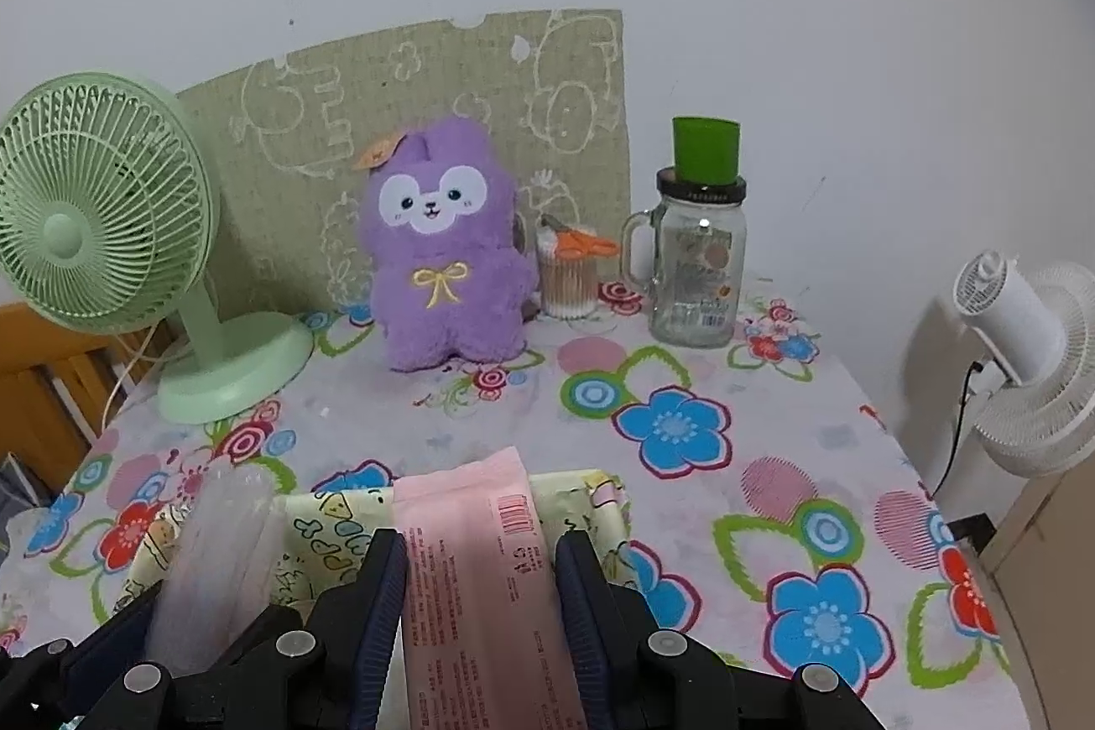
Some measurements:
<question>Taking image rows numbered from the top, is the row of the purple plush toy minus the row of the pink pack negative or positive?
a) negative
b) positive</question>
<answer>a) negative</answer>
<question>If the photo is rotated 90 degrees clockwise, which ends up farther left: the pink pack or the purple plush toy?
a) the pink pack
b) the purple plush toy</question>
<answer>a) the pink pack</answer>
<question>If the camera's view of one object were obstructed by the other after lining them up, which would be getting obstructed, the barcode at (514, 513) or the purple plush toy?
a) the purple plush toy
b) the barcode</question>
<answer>a) the purple plush toy</answer>
